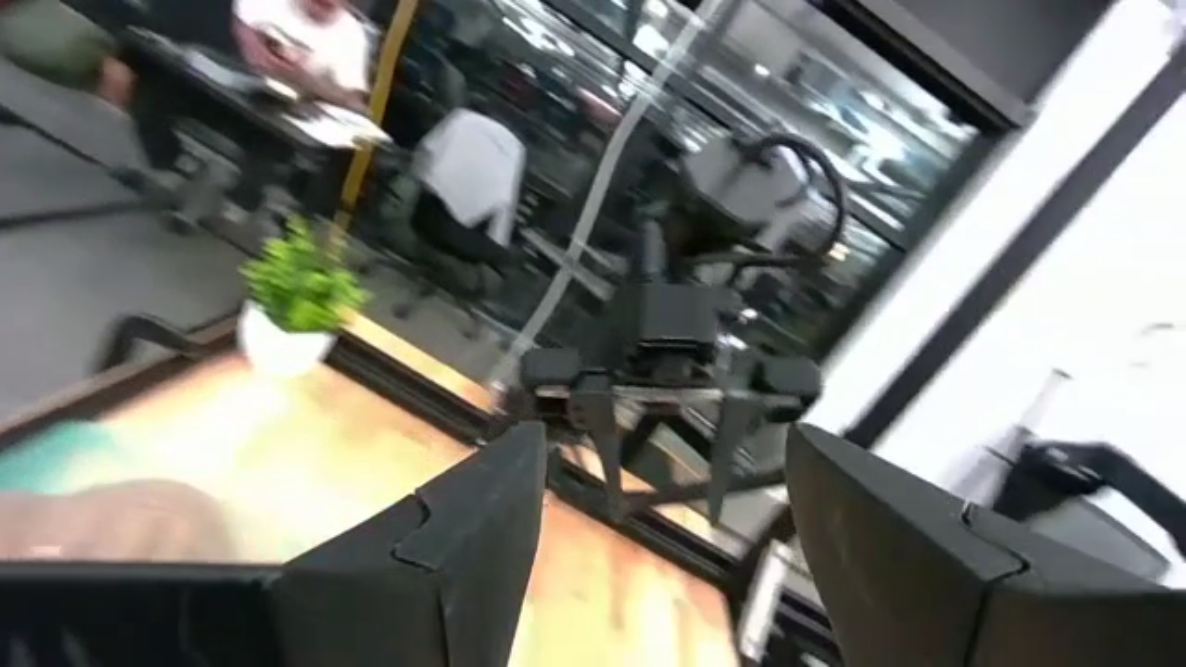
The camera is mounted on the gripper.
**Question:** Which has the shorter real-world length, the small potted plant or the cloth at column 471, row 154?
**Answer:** small potted plant

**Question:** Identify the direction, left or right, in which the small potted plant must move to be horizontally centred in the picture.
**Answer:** right

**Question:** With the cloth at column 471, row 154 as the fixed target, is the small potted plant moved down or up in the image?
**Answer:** up

